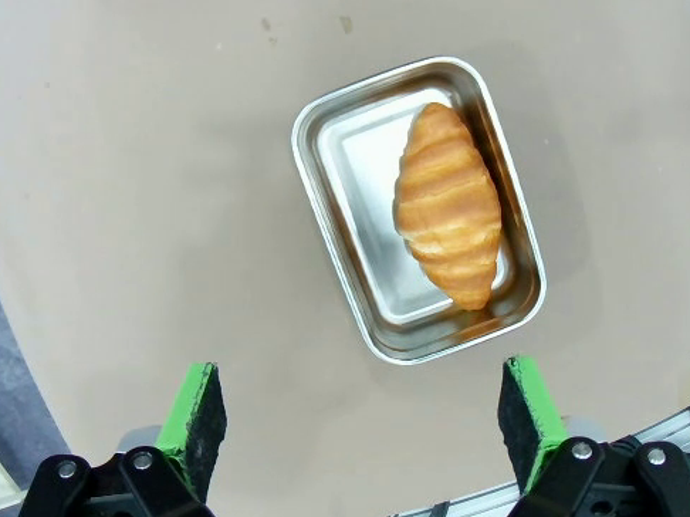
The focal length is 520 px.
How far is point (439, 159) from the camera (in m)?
0.331
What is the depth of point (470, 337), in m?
0.337
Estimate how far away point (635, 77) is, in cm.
34.4
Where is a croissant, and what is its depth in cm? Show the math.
Position in the image: (447, 202)
Endpoints: (447, 108), (447, 294)
Size in pixels = 294 - 108 = 186 px
Real size ≈ 12.7 cm
Depth = focal length * real size / size in pixels = 520 * 12.7 / 186 = 35.5 cm
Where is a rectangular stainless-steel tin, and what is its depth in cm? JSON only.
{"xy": [349, 135], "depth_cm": 36.4}
